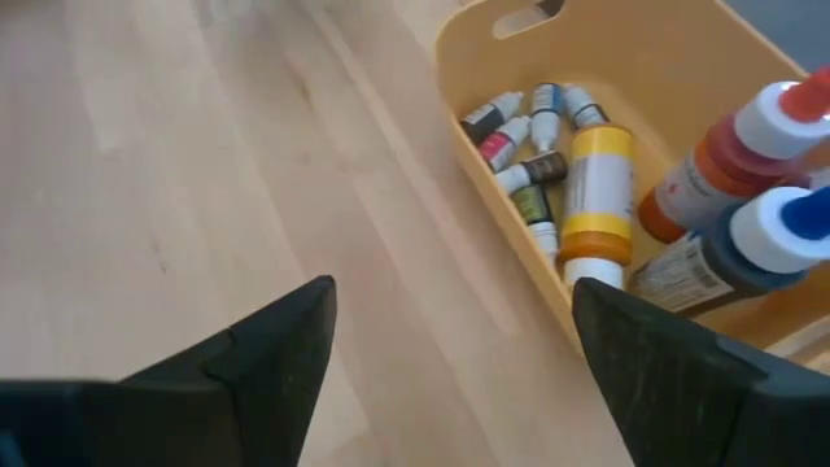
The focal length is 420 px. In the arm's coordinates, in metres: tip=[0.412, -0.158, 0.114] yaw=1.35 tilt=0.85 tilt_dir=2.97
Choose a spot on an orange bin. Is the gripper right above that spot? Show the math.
Orange bin: at (672, 62)
Where the gripper would land: (447, 377)
Offset right in the image ≈ 0.129 m
Offset up in the image ≈ 0.157 m
Image right, in the arm's axes = (cos(yaw), sin(yaw)) = (cos(1.35), sin(1.35)) = (0.219, 0.976)
Image up, in the arm's axes = (-sin(yaw), cos(yaw)) = (-0.976, 0.219)
Move = offset right × image right + offset up × image up = 0.129 × (0.219, 0.976) + 0.157 × (-0.976, 0.219) = (-0.125, 0.160) m
New position = tip + move = (0.412, -0.158) + (-0.125, 0.160) = (0.287, 0.002) m
Length of the move = √((-0.125)² + 0.160²) = 0.203 m
Lined up (within 0.02 m)? 0.203 ≥ 0.02, so no
